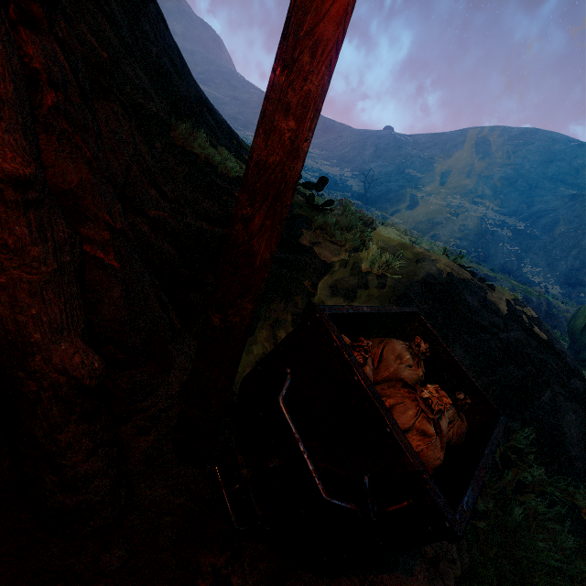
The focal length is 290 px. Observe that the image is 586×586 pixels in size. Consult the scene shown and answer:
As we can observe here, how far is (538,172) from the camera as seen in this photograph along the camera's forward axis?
61.0 m

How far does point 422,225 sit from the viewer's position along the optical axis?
150 feet

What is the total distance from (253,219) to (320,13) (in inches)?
33.5

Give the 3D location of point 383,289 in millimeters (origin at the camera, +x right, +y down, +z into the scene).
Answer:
(1116, -40, 3627)

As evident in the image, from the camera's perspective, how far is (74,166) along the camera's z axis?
1.49 metres

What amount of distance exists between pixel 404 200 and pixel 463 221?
10.9 metres

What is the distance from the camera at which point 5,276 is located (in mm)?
1147

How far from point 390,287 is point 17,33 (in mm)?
3606

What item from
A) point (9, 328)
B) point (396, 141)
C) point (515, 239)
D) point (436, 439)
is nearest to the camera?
point (9, 328)

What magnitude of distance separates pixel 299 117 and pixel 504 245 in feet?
165

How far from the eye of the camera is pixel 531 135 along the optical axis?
71438 millimetres

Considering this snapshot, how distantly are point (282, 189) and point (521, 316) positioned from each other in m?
5.64

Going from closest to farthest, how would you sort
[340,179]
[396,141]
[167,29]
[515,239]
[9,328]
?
[9,328], [167,29], [515,239], [340,179], [396,141]

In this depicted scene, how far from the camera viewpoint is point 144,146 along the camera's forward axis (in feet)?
8.51

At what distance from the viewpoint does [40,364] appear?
1.25 metres

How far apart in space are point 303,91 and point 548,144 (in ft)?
307

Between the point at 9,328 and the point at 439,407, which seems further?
the point at 439,407

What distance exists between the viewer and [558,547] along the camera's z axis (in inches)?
104

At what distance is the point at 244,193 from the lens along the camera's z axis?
4.57ft

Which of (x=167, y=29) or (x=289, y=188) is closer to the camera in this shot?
(x=289, y=188)

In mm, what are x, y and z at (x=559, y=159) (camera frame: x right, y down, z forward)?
(57047, -28475, 62625)

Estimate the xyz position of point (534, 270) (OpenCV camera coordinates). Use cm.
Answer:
(3103, -289, 3769)

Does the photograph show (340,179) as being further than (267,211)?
Yes
